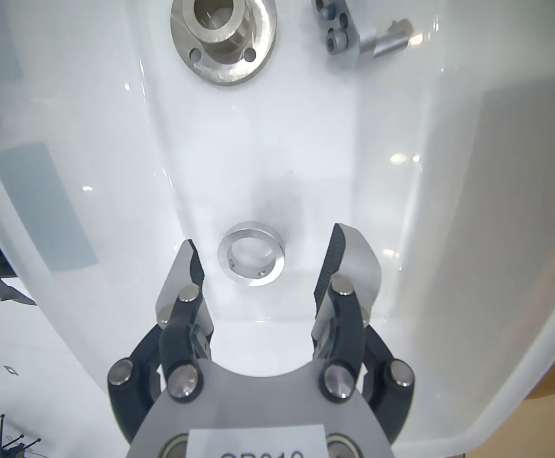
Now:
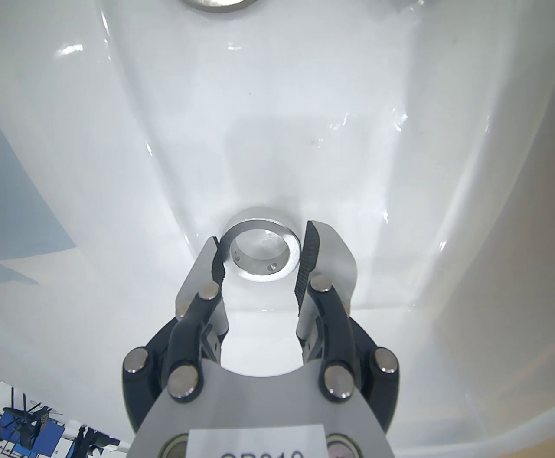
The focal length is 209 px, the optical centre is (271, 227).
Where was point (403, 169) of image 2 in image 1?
[361, 193]
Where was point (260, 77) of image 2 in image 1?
[252, 126]
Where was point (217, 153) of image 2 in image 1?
[219, 179]
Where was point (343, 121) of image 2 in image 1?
[312, 157]
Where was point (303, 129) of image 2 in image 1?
[283, 162]
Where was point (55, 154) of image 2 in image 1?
[93, 174]
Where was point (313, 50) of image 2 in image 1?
[288, 110]
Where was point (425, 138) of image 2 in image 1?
[375, 169]
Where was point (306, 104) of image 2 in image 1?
[284, 145]
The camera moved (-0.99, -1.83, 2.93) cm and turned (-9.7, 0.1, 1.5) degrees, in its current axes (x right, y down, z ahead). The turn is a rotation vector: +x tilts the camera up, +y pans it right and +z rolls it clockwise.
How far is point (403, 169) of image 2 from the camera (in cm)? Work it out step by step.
In image 1: (361, 193)
Lens distortion: small
With the camera's turn undone = (361, 193) rotated by (9.7, -0.1, -1.5) degrees = (363, 153)
Parallax in x = 363 - 403 = -40 px
Pixels from centre = 363 - 271 = 92 px
Depth = (focal length * move right - pixels from centre * move ahead) / parallax = (209 * (-0.99) - 92 * 2.93) / (-40) = (-206.91 - 269.56) / (-40) = -476.47 / (-40) = 11.9 cm
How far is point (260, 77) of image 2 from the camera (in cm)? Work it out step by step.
In image 1: (252, 126)
Lens distortion: too large to triangulate
Depth ≈ 9.2 cm
